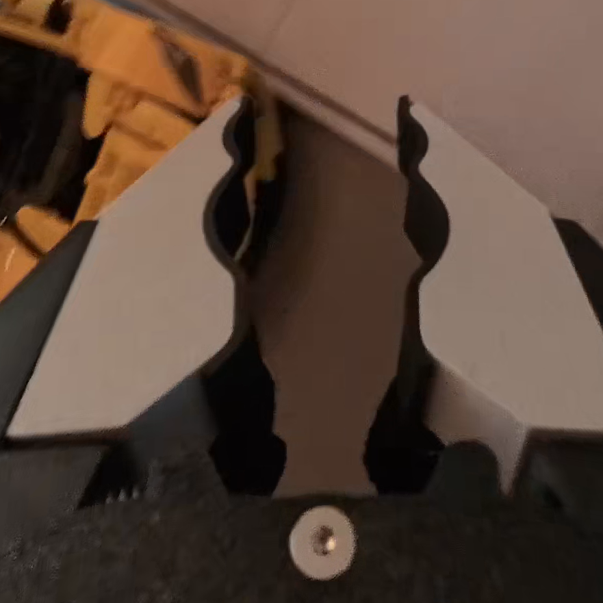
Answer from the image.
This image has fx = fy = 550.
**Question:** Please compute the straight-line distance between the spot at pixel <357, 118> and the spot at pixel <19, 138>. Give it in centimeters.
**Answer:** 13

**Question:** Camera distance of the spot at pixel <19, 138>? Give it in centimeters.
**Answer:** 22

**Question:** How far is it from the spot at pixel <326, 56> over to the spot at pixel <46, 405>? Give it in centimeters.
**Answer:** 16

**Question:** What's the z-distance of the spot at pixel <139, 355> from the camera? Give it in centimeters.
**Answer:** 8

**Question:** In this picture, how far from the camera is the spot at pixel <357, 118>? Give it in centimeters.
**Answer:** 19

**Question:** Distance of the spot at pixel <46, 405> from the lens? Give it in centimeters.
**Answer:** 7

